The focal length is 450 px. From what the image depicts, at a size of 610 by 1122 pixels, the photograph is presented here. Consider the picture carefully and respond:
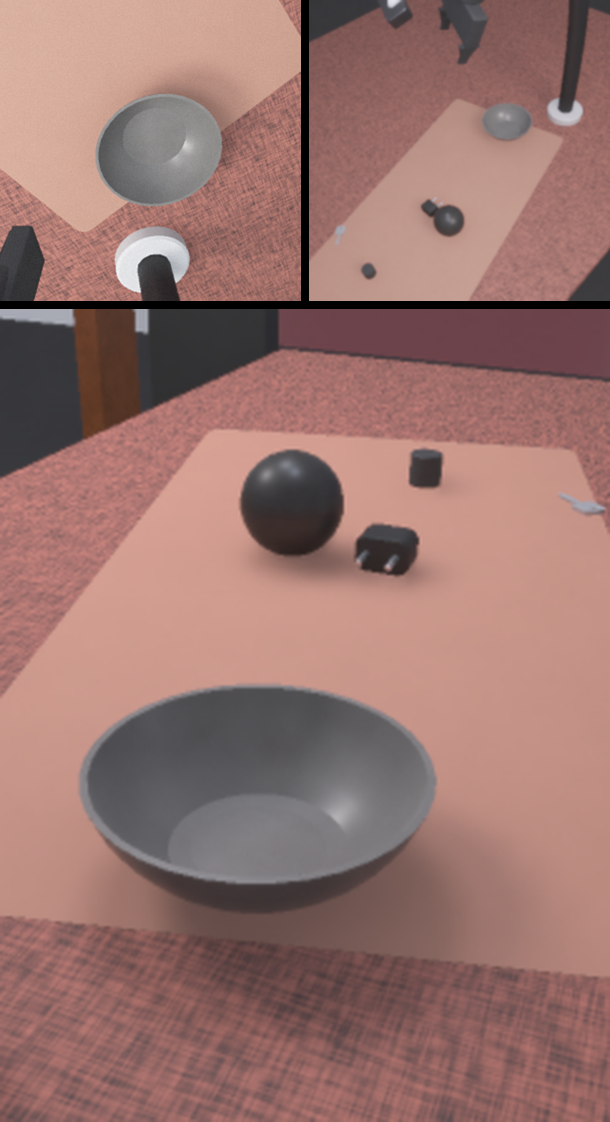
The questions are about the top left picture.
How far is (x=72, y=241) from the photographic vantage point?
0.54 m

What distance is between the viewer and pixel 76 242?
1.773 feet

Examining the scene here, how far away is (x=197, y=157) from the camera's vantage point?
0.49m

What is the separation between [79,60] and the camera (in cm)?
43.4

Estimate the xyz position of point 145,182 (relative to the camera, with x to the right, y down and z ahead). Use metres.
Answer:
(-0.005, 0.035, 0.493)

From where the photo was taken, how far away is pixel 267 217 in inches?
22.45

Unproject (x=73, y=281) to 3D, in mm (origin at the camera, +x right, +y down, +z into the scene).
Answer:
(-93, 160, 569)

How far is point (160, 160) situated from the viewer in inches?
19.62

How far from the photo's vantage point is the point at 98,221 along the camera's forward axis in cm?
53.0

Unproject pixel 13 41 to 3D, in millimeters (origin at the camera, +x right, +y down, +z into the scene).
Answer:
(-124, -100, 416)

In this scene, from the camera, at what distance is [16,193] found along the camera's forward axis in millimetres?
496

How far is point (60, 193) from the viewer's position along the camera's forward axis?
19.85 inches
